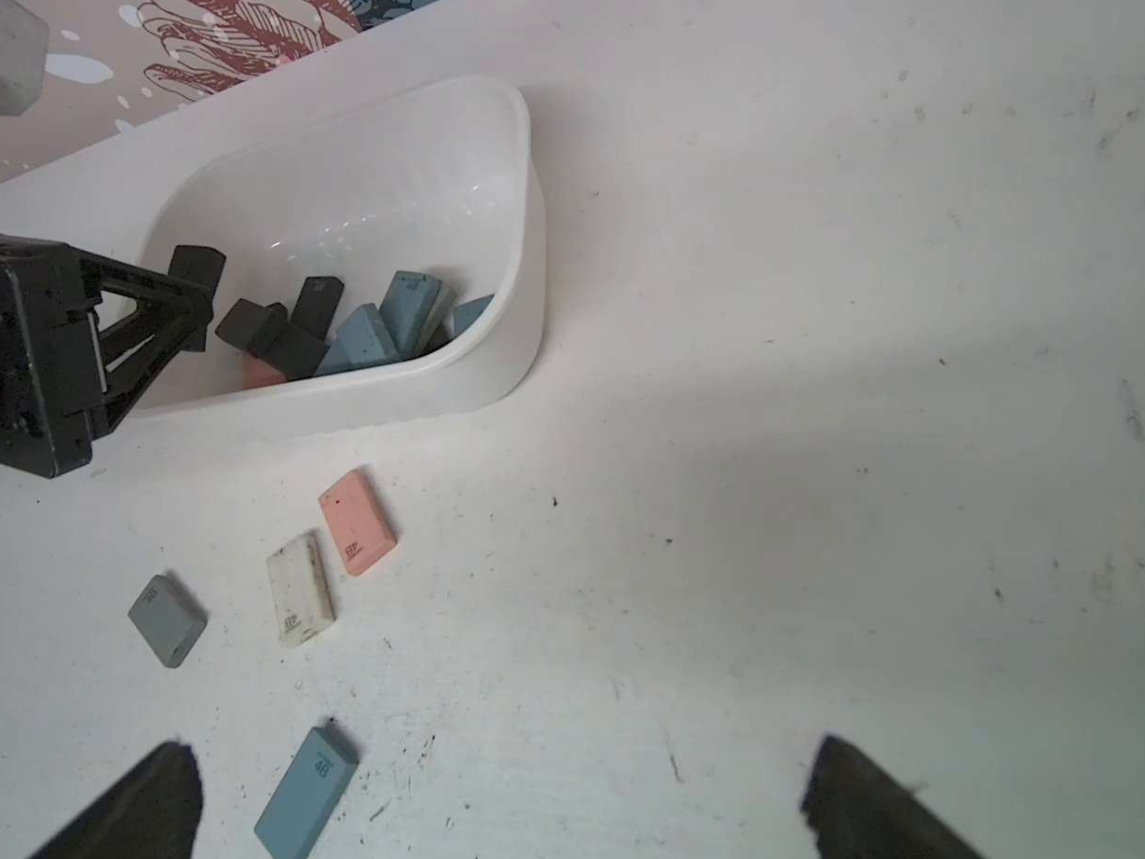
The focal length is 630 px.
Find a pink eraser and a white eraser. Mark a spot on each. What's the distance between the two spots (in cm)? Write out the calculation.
Pink eraser: pixel (349, 506), depth ≈ 31.1 cm
White eraser: pixel (300, 588), depth ≈ 30.4 cm
Difference in the image plane ≈ 4.2 cm
Depth difference = 31.1 - 30.4 = 0.7 cm
Straight-line distance = √(difference in the image plane² + depth difference²) = √(4.2² + 0.7²) = 4.3 cm
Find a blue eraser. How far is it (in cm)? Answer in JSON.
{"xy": [312, 785], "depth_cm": 26.1}
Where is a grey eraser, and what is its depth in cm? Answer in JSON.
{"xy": [170, 619], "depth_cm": 32.8}
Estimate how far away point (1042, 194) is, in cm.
25.1
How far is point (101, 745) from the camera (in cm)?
32.4
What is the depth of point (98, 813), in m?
0.076
